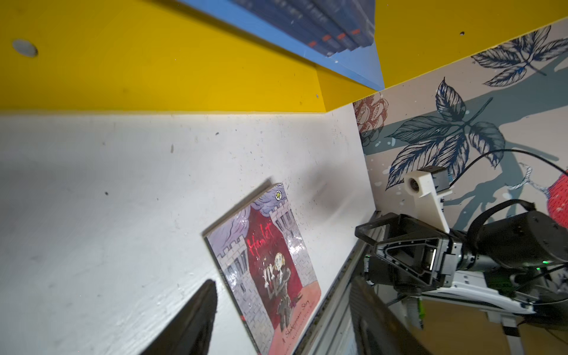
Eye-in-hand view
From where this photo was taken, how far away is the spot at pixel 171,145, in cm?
It's about 19.8 cm away.

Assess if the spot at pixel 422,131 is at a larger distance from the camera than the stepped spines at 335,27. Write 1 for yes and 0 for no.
1

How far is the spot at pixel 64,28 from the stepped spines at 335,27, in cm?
About 18.8 cm, straight-line.

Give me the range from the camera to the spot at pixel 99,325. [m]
Somewhere near 0.138 m.

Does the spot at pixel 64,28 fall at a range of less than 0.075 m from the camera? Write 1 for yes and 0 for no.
0

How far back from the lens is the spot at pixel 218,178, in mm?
Maybe 234 mm.

